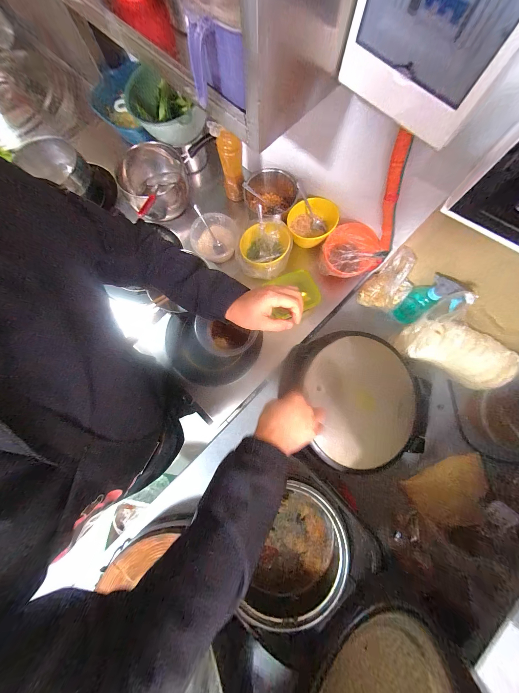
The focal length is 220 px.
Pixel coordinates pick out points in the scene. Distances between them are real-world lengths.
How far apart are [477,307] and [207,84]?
66.7cm

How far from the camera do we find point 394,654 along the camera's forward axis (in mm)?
267

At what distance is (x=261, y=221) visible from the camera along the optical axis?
2.005 ft

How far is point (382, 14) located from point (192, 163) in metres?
0.603

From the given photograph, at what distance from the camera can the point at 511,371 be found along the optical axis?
1.597ft

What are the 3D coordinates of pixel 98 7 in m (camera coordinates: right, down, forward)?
(-0.242, -0.509, 0.337)

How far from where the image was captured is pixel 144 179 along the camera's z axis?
67.2 cm

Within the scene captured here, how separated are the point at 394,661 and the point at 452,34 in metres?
0.734

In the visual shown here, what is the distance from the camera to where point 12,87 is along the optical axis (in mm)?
712

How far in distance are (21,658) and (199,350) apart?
536mm

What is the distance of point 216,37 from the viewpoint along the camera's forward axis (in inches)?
10.41

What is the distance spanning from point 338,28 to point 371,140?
158 millimetres

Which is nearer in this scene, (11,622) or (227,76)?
(11,622)

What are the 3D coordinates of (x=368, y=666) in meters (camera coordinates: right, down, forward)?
(0.140, 0.409, 0.287)

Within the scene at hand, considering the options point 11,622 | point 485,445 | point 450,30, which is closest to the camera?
point 11,622

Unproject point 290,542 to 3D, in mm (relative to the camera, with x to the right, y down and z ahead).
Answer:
(62, 396, 453)

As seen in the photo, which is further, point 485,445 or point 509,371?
point 485,445

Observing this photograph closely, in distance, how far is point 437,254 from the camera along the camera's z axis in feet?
1.705

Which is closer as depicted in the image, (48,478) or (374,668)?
(48,478)

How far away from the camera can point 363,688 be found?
0.273 m

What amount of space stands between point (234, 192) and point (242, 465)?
29.22 inches

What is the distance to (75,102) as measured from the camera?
75.0cm

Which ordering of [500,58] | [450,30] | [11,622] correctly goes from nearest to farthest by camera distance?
[11,622] → [500,58] → [450,30]
